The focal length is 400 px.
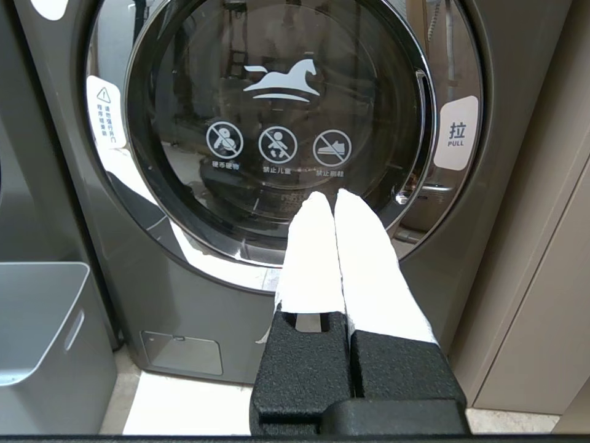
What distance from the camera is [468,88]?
49.4cm

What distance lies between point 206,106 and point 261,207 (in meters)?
0.165

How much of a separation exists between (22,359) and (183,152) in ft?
2.142

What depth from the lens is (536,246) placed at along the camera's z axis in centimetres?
59.5

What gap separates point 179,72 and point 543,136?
1.639ft

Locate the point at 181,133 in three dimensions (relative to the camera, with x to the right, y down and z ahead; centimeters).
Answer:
(-16.1, -12.3, 56.1)

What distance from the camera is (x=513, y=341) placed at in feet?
2.297

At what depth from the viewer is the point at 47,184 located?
67.2cm

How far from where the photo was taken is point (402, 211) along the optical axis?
1.933ft

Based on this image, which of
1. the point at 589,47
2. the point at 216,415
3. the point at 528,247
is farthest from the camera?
the point at 216,415

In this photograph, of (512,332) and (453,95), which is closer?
(453,95)

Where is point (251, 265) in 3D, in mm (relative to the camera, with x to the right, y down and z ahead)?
(-73, 72, 650)

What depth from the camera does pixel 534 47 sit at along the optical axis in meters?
0.470

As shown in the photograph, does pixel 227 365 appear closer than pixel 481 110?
No

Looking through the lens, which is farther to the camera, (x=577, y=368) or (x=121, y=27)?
(x=577, y=368)

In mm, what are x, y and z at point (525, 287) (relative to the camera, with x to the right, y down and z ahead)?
(374, 108, 638)

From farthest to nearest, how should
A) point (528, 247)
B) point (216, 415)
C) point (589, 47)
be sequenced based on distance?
1. point (216, 415)
2. point (528, 247)
3. point (589, 47)

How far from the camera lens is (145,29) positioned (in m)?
0.488

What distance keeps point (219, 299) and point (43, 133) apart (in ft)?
1.294

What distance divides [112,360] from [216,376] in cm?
22.0

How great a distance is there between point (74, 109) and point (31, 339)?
21.68 inches

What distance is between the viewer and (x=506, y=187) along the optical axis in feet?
1.936

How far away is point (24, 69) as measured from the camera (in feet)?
1.905
